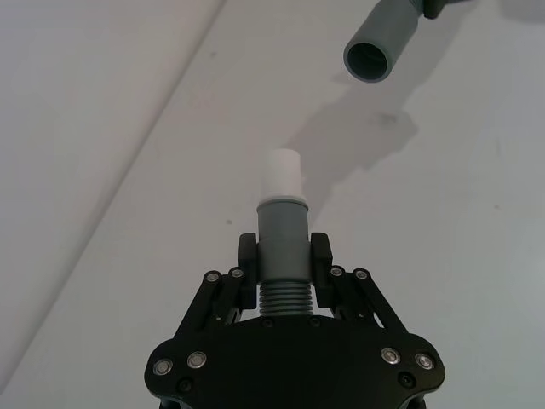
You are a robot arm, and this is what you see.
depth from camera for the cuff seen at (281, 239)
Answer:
around 5.9in
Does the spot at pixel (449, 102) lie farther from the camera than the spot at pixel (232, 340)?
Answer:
yep
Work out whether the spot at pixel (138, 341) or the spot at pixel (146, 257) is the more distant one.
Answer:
the spot at pixel (146, 257)
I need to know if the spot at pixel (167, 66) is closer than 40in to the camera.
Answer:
yep
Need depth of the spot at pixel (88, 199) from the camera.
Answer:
around 13.6in
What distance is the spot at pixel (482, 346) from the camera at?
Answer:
around 8.7in
